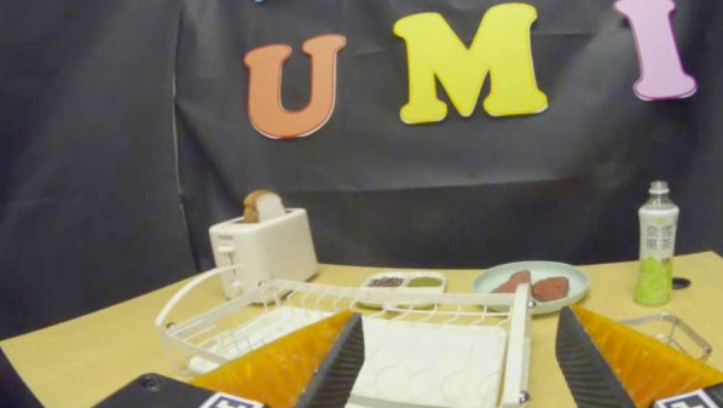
Q: what depth is the spot at (568, 273) at
(Unit: inches) A rough figure will do. Number only.
A: 26
Q: Give me the range from the camera to the dish rack at pixel (431, 368). (Unit: inches) A rough figure will do. Number only.
A: 17
Q: Of the spot at (652, 64) and the spot at (443, 375), which sits deeper in the scene?
A: spot at (652, 64)
Q: ok so the spot at (375, 264) and the spot at (525, 42), which one is further away from the camera in this shot
A: spot at (375, 264)
Q: Distance of the spot at (545, 127) from the lens? (Unit: inches) A rough figure will do. Number only.
A: 31
Q: Say whether the spot at (437, 24) is located less than 60 inches from the camera that shot this.
A: yes
